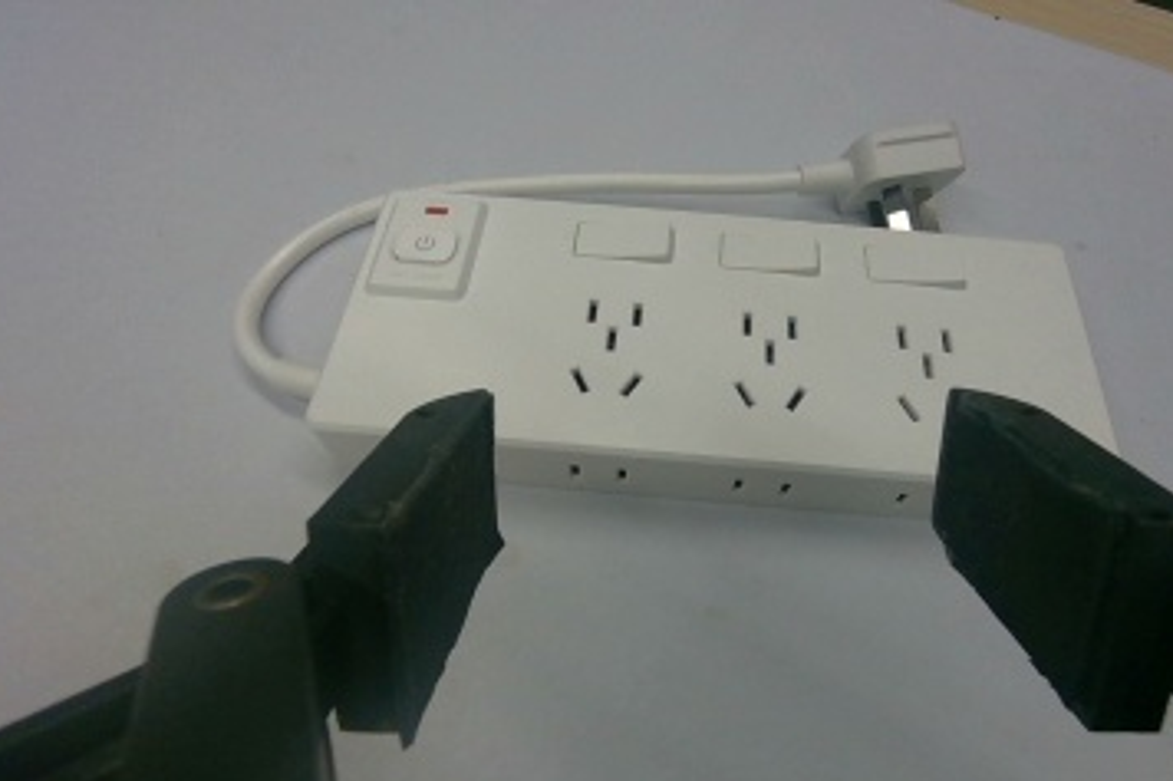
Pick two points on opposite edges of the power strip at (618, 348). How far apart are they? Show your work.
True size: about 20.8 cm
Endpoints: (342, 324), (1100, 391)
Size in the image = sqrt((1100 - 342)^2 + (391 - 324)^2) = 761 px
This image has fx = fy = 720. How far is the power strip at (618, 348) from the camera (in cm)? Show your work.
Distance = focal length * true size / size in the image = 720 * 20.8 / 761 = 19.7 cm
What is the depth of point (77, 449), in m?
0.200
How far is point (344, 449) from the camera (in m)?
0.189
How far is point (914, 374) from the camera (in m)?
0.194
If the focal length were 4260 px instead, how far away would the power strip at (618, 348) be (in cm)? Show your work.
Distance = focal length * true size / size in the image = 4260 * 20.8 / 761 = 116.4 cm
